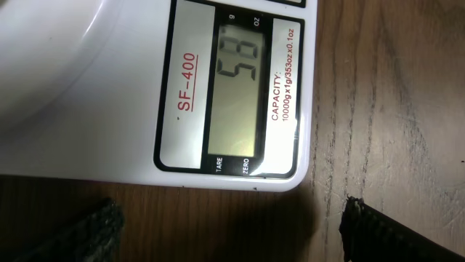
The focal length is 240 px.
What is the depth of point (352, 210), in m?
0.093
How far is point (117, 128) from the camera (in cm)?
8.6
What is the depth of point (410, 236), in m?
0.065
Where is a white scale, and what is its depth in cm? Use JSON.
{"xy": [155, 88], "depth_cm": 9.0}
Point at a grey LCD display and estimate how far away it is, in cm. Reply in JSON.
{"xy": [241, 42], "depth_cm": 9.8}
